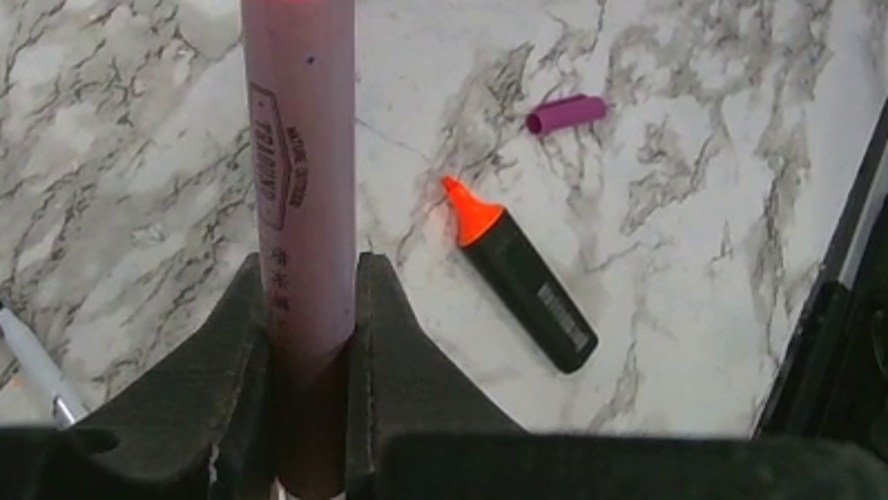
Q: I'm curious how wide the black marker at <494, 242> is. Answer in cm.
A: 2.4 centimeters
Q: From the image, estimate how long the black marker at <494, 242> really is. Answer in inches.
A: 3.8 inches
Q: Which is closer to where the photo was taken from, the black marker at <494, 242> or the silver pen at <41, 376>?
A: the silver pen
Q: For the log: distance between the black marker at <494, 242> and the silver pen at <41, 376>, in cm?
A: 18.0 centimeters
